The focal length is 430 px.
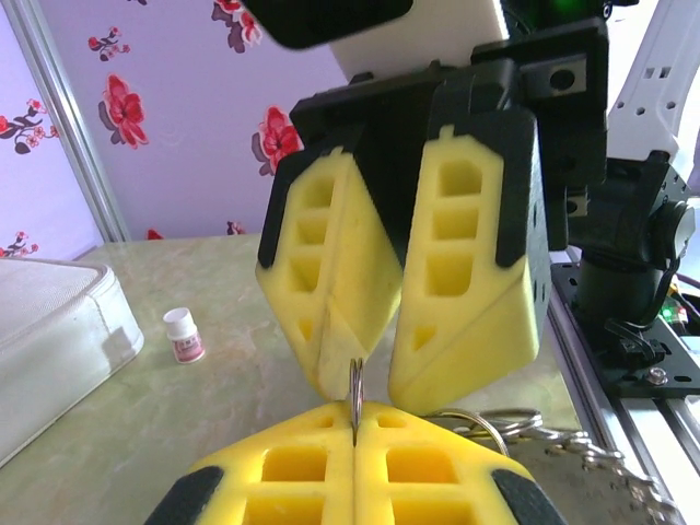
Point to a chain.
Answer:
(596,465)

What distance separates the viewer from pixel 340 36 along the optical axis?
11.6 cm

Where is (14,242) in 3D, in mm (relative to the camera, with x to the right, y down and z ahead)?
(-512, -30, 649)

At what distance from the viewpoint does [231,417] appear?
1.166 feet

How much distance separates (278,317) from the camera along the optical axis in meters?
0.110

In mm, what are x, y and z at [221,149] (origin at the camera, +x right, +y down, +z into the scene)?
(-219, -192, 729)

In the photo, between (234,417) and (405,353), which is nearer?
(405,353)

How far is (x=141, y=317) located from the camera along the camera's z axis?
524 millimetres

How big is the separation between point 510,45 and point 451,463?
106mm

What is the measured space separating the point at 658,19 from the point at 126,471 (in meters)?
0.512

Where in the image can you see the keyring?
(356,397)

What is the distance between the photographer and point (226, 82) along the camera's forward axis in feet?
2.220

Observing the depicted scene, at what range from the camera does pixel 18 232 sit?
0.654 metres

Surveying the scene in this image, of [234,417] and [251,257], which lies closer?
[234,417]

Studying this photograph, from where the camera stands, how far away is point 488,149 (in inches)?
3.86

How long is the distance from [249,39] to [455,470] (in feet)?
2.308

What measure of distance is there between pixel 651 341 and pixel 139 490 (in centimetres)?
40.9

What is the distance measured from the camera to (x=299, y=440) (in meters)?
0.072
